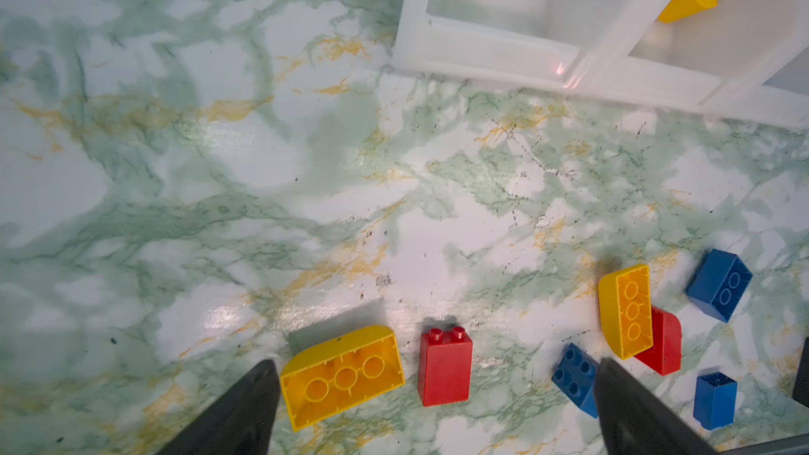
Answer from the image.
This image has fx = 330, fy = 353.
Prompt: Which side of the blue two-stud brick at (573, 376), right or left from the camera's view, can a gripper come in from sideways with no risk of bumping the blue lego at (721, 280)?
A. left
B. right
Response: A.

Prompt: If a level laser beam moves upward across the image from its bottom, which of the blue lego at (721, 280) or the blue two-stud brick at (573, 376) does it cross first?
A. the blue two-stud brick
B. the blue lego
Response: A.

Prompt: Which way should the blue two-stud brick at (573, 376) be pushed to move it toward the middle of the photo, left or right?
A. right
B. left
Response: B.

Prompt: If a robot correctly reported which side of the blue lego at (721, 280) the yellow brick at (347, 370) is on, what did it report, right or left?
A. left
B. right
Response: A.

